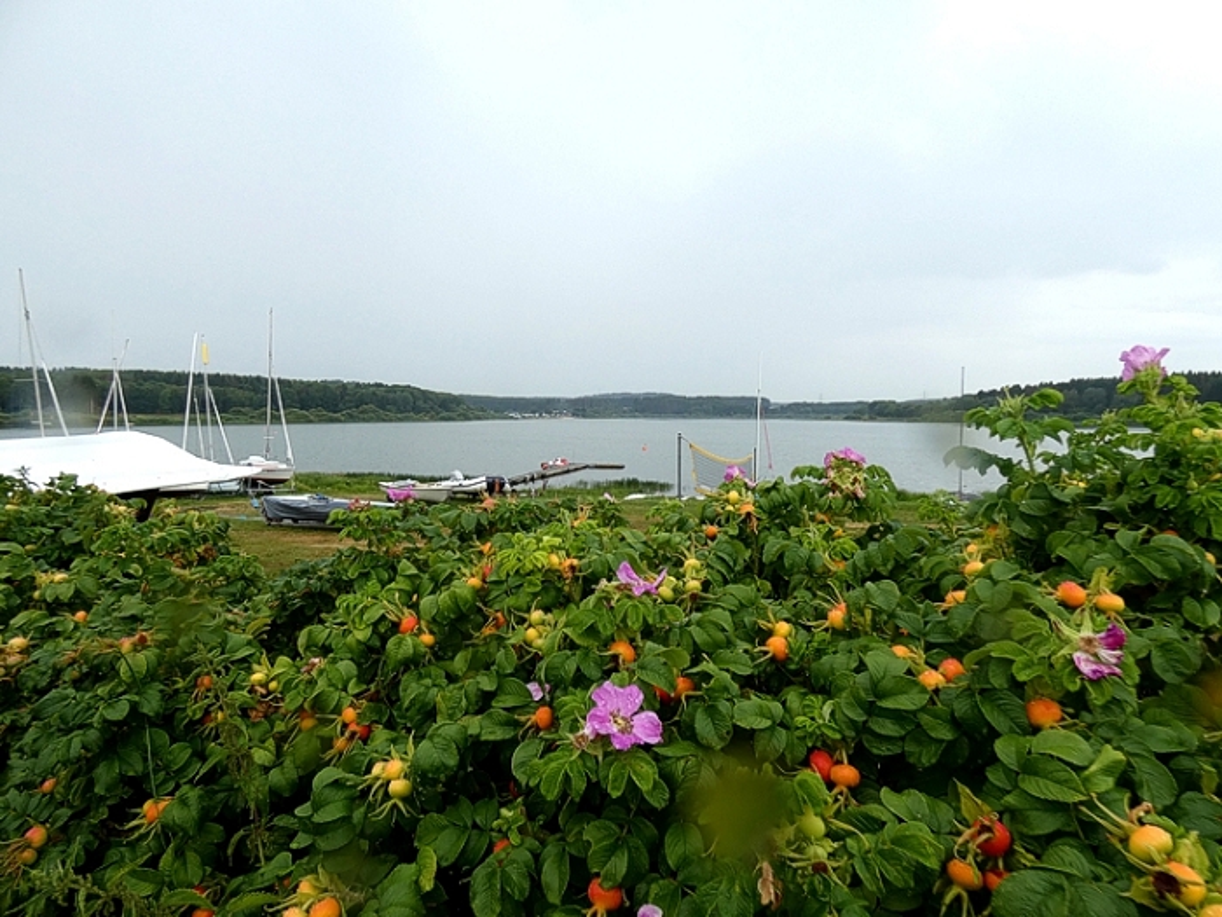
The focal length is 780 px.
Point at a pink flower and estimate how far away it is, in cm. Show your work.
Position in the image: (622, 718)
Edges: (590, 697), (660, 739)
Size in the image = sqrt((660 - 590)**2 + (739 - 697)**2) = 82 px
Real size ~ 7.5 cm
Depth = focal length * real size / size in the image = 780 * 7.5 / 82 = 71.3 cm
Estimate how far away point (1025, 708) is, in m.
0.73
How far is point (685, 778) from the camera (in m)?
0.72
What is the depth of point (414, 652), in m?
0.80
